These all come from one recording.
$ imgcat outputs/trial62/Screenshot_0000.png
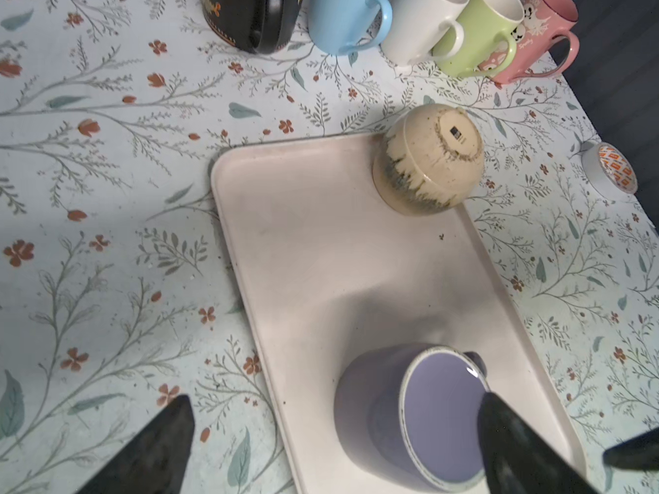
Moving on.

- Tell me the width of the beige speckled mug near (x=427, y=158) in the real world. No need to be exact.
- About 11 cm
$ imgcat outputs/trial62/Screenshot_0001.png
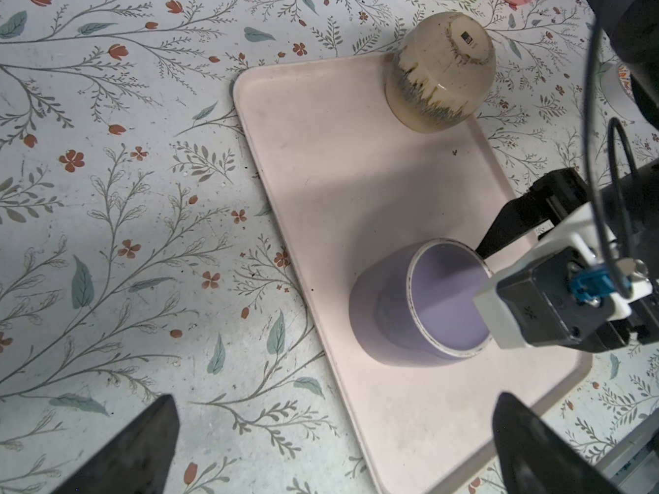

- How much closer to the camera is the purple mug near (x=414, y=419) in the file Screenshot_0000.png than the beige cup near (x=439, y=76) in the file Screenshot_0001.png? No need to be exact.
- 12 cm
